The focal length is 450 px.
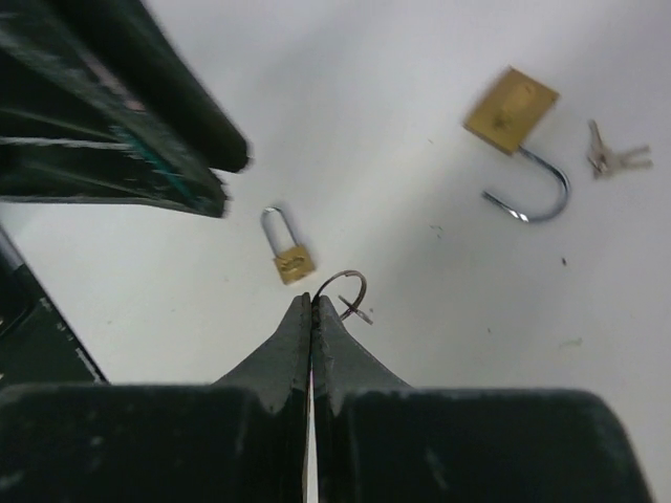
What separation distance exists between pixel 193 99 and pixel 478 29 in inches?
14.60

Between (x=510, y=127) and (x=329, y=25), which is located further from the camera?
(x=329, y=25)

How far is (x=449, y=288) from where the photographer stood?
0.377m

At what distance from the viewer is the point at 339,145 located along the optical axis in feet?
1.398

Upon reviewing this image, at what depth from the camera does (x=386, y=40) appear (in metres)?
0.446

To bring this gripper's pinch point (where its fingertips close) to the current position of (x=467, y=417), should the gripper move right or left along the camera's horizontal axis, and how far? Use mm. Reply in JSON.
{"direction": "right", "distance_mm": 18}

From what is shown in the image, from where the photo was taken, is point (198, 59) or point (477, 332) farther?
point (198, 59)

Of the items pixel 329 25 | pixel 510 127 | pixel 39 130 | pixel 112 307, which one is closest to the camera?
pixel 39 130

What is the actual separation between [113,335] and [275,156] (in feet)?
0.749

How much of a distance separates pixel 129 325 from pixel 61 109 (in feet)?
1.086

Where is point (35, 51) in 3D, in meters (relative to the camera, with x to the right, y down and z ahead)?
(-0.073, -0.048, 0.106)

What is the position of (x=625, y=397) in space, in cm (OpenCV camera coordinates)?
(21.1, 10.7, 33.7)

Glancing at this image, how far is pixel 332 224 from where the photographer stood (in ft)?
1.336

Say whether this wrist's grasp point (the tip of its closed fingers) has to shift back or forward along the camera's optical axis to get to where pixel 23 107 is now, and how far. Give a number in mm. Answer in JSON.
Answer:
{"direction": "back", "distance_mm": 23}

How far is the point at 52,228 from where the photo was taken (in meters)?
0.458

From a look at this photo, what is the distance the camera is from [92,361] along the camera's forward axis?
417 millimetres

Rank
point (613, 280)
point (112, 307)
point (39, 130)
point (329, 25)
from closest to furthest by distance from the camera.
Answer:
point (39, 130)
point (613, 280)
point (112, 307)
point (329, 25)

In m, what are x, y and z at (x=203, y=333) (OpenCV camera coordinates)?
(-0.118, 0.074, 0.402)

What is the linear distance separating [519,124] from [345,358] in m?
0.354

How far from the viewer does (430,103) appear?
1.382ft

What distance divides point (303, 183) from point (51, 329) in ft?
0.925

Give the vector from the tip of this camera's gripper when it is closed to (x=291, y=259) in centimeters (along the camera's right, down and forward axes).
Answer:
(-3.1, -1.0, 24.8)

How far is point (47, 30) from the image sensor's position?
10.8cm

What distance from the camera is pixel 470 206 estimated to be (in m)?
0.391

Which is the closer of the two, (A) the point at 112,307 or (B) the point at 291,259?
(B) the point at 291,259

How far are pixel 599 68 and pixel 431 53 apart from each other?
145 mm

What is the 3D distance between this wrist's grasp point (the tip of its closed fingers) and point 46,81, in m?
0.100
